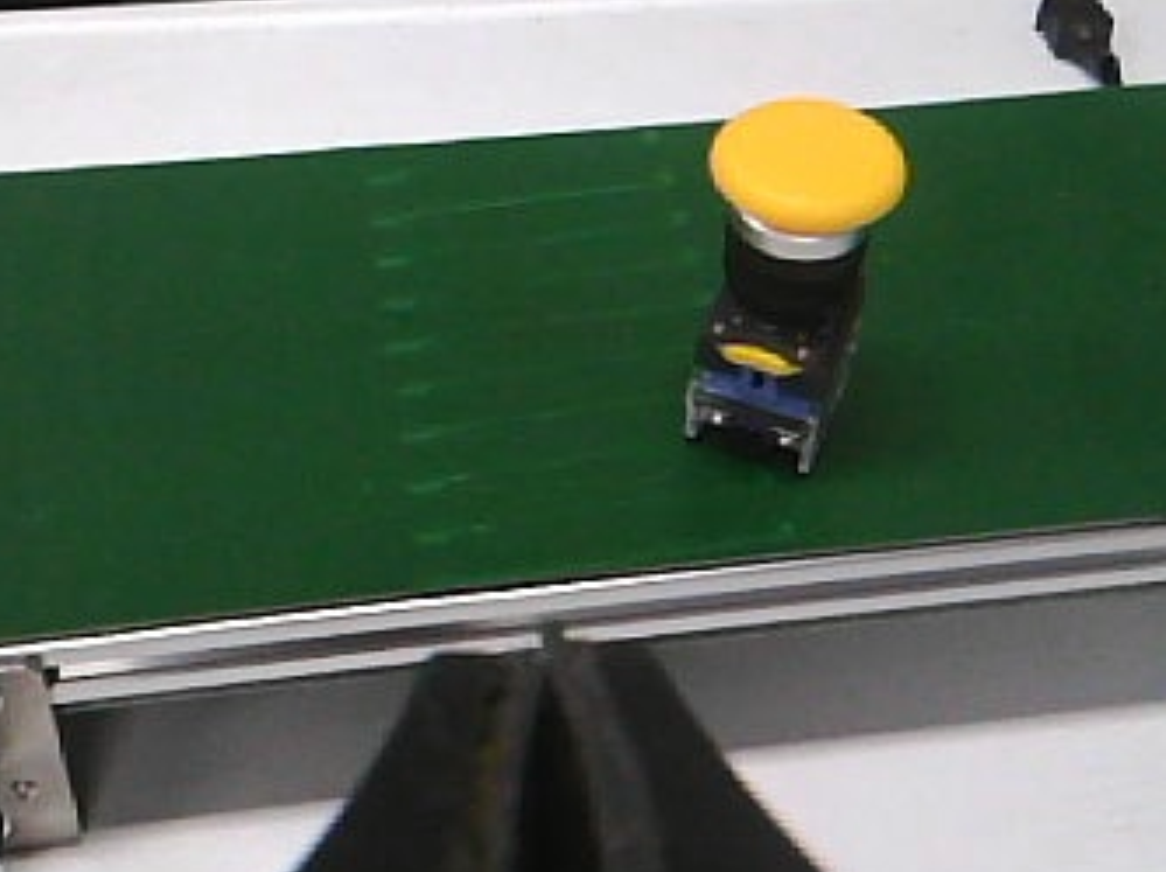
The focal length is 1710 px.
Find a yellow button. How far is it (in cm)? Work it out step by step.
Position in the image: (810, 166)
Opposite edges: (712, 166), (905, 166)
Size in the image = 905 - 712 = 193 px
Physical size ~ 3.7 cm
Distance from the camera = focal length * physical size / size in the image = 1710 * 3.7 / 193 = 32.8 cm
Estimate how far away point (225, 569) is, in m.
0.355
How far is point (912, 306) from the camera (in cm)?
41.5
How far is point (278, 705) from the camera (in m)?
0.413
